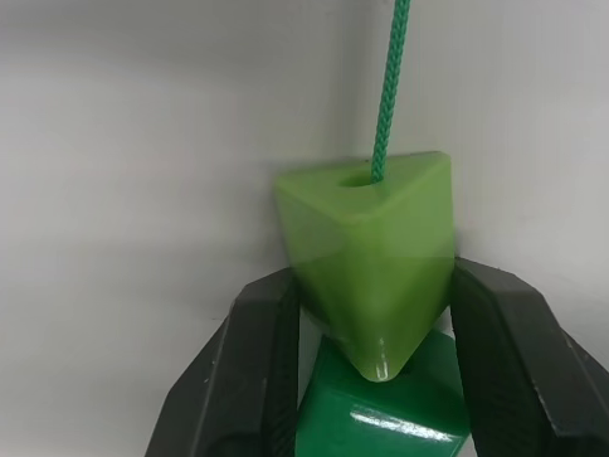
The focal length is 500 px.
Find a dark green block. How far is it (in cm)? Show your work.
Position in the image: (380, 451)
Endpoints: (305, 397), (462, 448)
Size in the image = √((462 - 305)² + (448 - 397)²) = 165 px
Real size ≈ 2.9 cm
Depth = focal length · real size / size in the image = 500 · 2.9 / 165 = 8.8 cm
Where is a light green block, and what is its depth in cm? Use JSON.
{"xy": [368, 249], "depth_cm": 7.3}
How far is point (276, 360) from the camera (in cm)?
6.8
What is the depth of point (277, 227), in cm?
9.8
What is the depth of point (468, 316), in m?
0.08
